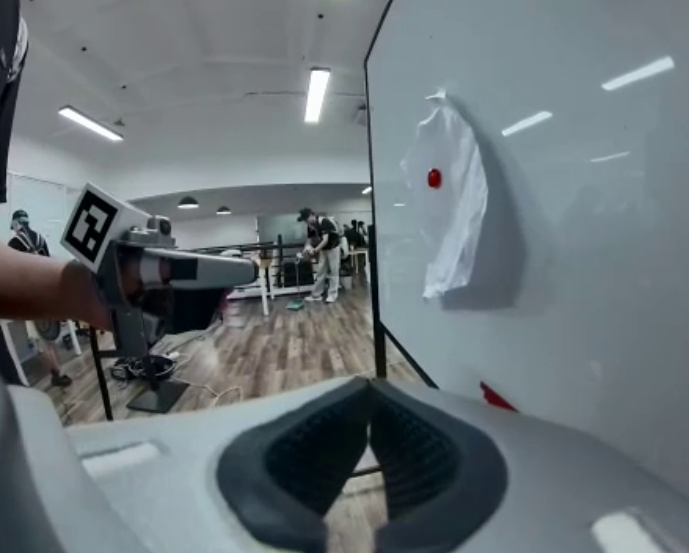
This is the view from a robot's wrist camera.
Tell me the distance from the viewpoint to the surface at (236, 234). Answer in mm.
5293 millimetres
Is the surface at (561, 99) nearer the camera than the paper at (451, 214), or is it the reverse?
the surface at (561, 99)
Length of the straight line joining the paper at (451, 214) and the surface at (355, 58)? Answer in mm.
3756 millimetres
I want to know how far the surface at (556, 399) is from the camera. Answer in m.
0.159 metres
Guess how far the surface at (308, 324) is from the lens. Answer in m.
3.244 metres
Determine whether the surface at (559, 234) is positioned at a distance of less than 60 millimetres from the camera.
no
